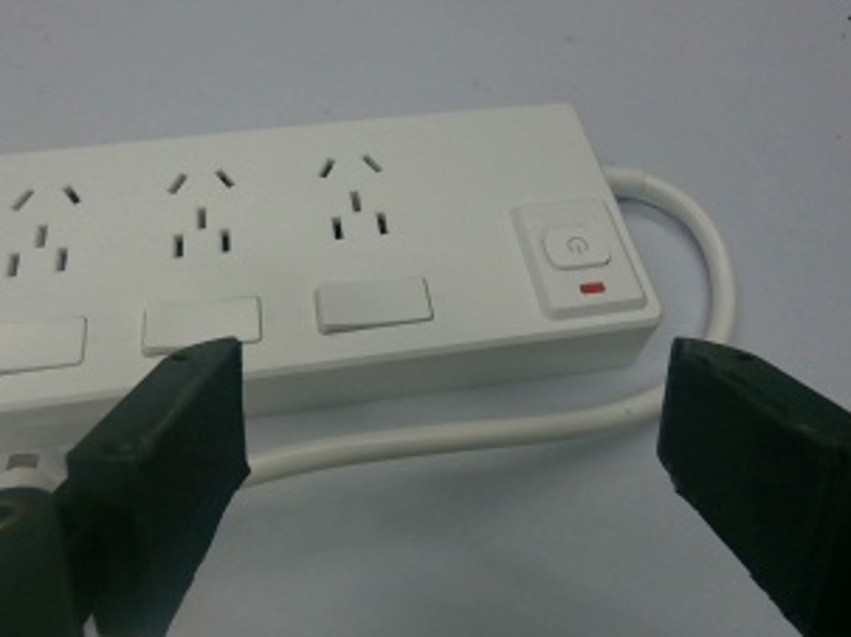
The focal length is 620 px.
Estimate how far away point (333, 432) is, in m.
0.170
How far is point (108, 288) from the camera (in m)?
0.162
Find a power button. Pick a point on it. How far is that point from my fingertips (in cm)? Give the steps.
Where the fingertips would meet: at (444, 373), depth ≈ 11.2 cm
Power button: at (573, 243), depth ≈ 17.0 cm
Forward = object depth − fingertip depth = 17.0 − 11.2 = 5.8 cm
Right of the fingertips ≈ 4.0 cm
Down from the fingertips ≈ -3.3 cm
Total distance = √(forward² + right² + down²) = √(5.8² + 4.0² + (-3.3)²) = 7.8 cm
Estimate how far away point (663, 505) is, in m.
0.163
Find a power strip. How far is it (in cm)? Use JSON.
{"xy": [404, 249], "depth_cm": 17.1}
